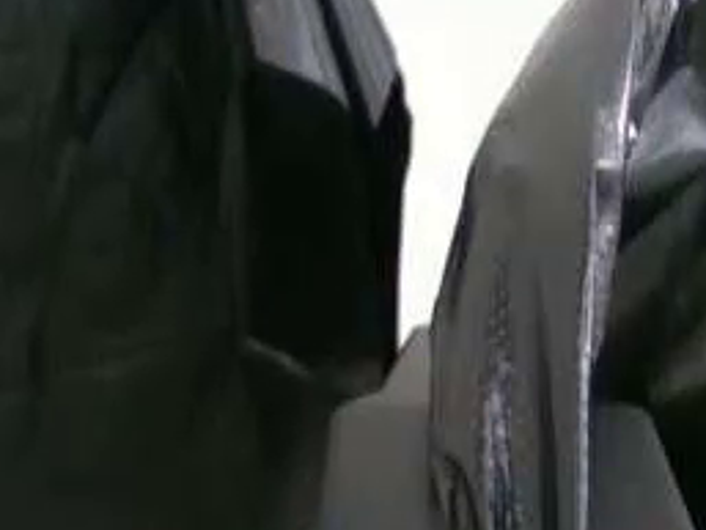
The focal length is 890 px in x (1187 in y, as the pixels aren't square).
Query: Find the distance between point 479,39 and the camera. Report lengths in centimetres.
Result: approx. 57.4 cm
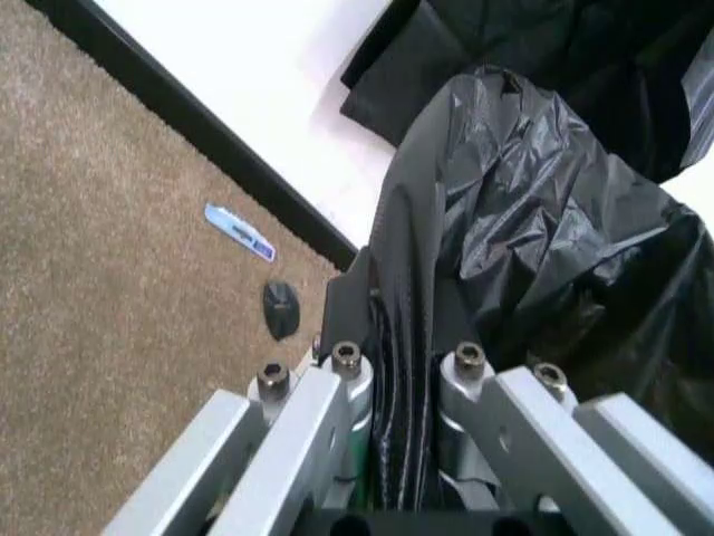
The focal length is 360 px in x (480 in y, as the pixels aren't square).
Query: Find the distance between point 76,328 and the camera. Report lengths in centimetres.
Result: approx. 32.9 cm
